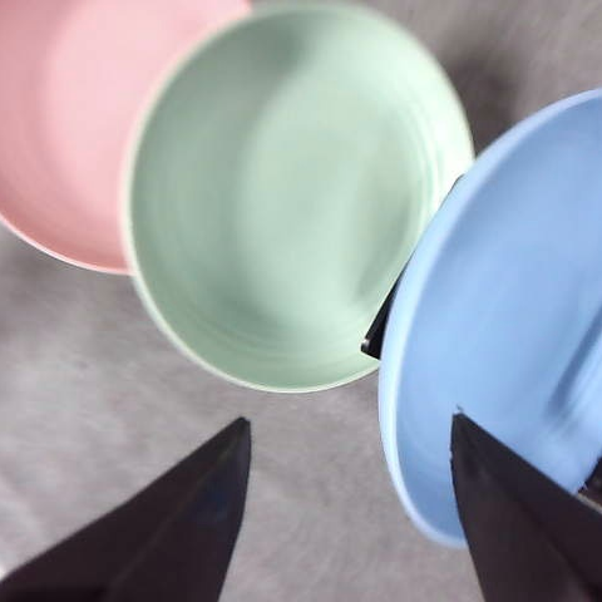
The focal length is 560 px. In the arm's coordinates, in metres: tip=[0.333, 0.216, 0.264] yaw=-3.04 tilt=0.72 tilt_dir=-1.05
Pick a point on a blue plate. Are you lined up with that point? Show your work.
Blue plate: at (544, 285)
Where the gripper would land if lowered vertically: (441, 447)
Offset right in the picture ≈ 0.046 m
Offset up in the picture ≈ 0.073 m
Picture right, in the arm's axes = (cos(yaw), sin(yaw)) = (cos(-3.04), sin(-3.04)) = (-0.995, -0.101)
Picture up, in the arm's axes = (-sin(yaw), cos(yaw)) = (0.101, -0.995)
Move = offset right × picture right + offset up × picture up = 0.046 × (-0.995, -0.101) + 0.073 × (0.101, -0.995) = (-0.038, -0.077) m
New position = tip + move = (0.333, 0.216) + (-0.038, -0.077) = (0.295, 0.139) m
Distance to move = √((-0.038)² + (-0.077)²) = 0.086 m
Lined up (within 0.02 m)? 0.086 ≥ 0.02, so no
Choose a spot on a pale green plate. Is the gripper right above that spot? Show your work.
Pale green plate: at (300, 151)
Where the gripper would land if lowered vertically: (441, 447)
Offset right in the picture ≈ -0.071 m
Offset up in the picture ≈ 0.152 m
Picture right, in the arm's axes = (cos(yaw), sin(yaw)) = (cos(-3.04), sin(-3.04)) = (-0.995, -0.101)
Picture up, in the arm's axes = (-sin(yaw), cos(yaw)) = (0.101, -0.995)
Move = offset right × picture right + offset up × picture up = -0.071 × (-0.995, -0.101) + 0.152 × (0.101, -0.995) = (0.086, -0.144) m
New position = tip + move = (0.333, 0.216) + (0.086, -0.144) = (0.419, 0.072) m
Distance to move = √(0.086² + (-0.144)²) = 0.168 m
Lined up (within 0.02 m)? 0.168 ≥ 0.02, so no
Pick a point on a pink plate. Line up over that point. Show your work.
Pink plate: at (49, 80)
Where the gripper would land if lowered vertically: (441, 447)
Offset right in the picture ≈ -0.224 m
Offset up in the picture ≈ 0.211 m
Picture right, in the arm's axes = (cos(yaw), sin(yaw)) = (cos(-3.04), sin(-3.04)) = (-0.995, -0.101)
Picture up, in the arm's axes = (-sin(yaw), cos(yaw)) = (0.101, -0.995)
Move = offset right × picture right + offset up × picture up = -0.224 × (-0.995, -0.101) + 0.211 × (0.101, -0.995) = (0.244, -0.187) m
New position = tip + move = (0.333, 0.216) + (0.244, -0.187) = (0.577, 0.029) m
Distance to move = √(0.244² + (-0.187)²) = 0.307 m
Lined up already (within 0.02 m)? 0.307 ≥ 0.02, so no
